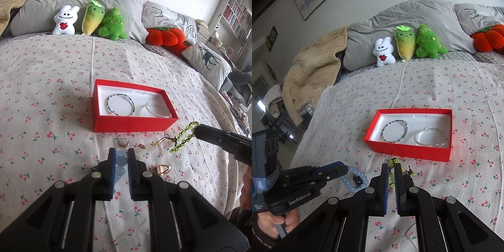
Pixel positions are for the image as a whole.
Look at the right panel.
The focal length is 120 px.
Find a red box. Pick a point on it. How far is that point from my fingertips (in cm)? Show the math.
Where the fingertips would meet: pixel (392, 169), depth ≈ 12.9 cm
Red box: pixel (410, 150), depth ≈ 22.2 cm
Ahead = object depth - fingertip depth = 22.2 - 12.9 = 9.3 cm
Right of the fingertips ≈ 3.5 cm
Down from the fingertips ≈ -1.0 cm
Total distance = √(ahead² + right² + down²) = √(9.3² + 3.5² + (-1.0)²) = 10.0 cm
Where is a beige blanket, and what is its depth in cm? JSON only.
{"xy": [313, 68], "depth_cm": 67.8}
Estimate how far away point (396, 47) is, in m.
0.527
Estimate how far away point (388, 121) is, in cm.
28.7
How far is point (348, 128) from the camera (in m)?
0.380
